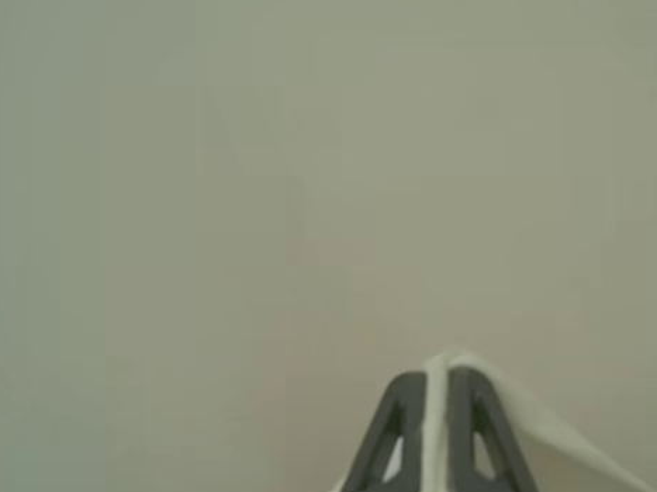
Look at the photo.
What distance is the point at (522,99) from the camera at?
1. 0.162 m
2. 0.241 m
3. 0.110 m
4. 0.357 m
4

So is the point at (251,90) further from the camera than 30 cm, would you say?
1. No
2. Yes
2

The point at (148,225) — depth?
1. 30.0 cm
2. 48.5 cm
2

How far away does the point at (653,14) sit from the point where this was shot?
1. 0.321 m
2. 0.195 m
1

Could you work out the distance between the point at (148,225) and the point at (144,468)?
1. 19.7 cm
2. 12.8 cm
1

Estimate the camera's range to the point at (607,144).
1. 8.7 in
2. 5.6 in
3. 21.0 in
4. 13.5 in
4

